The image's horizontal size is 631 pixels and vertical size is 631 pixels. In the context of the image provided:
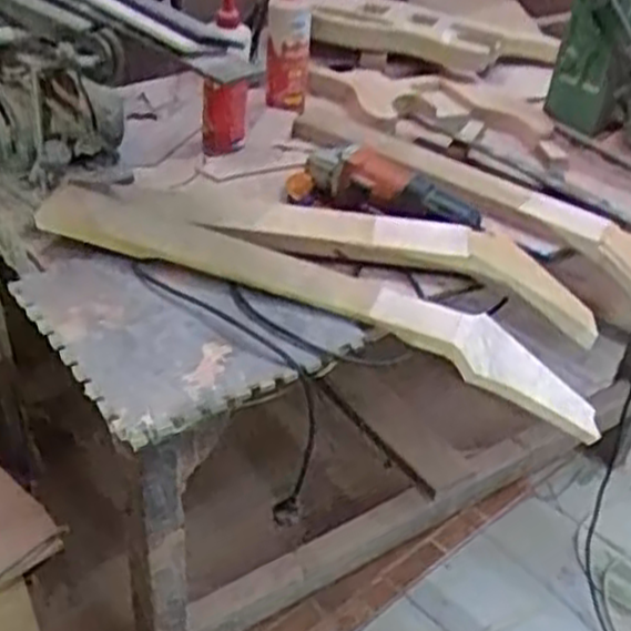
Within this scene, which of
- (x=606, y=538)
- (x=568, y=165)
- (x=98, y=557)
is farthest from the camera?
(x=606, y=538)

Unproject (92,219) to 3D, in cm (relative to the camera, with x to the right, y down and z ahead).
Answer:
(-26.4, -11.4, 104.5)

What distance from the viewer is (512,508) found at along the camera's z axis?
5.678ft

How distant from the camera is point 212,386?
886 mm

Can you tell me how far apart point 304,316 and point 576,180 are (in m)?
0.533

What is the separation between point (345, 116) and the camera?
4.708 feet

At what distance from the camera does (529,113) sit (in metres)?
1.545

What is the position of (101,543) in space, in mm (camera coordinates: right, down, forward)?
(-374, 399, 1512)

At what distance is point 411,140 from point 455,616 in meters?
0.812

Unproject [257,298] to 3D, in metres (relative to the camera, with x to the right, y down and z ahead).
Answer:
(-0.066, -0.019, 1.010)

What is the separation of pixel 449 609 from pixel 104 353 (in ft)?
2.995

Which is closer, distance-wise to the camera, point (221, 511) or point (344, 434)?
point (221, 511)

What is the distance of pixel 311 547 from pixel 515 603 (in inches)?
17.55

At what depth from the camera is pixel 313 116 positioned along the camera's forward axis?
1413 millimetres

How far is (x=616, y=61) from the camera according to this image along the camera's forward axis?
1338 mm

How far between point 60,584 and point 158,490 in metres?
0.549

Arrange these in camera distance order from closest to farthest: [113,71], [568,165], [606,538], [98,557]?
[113,71] → [568,165] → [98,557] → [606,538]

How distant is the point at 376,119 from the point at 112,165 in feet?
1.404

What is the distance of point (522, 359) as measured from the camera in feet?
3.225

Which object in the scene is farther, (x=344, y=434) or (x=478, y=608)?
(x=344, y=434)

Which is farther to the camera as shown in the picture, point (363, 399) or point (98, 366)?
point (363, 399)

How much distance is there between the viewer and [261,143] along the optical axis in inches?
55.20

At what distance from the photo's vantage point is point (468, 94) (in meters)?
1.489
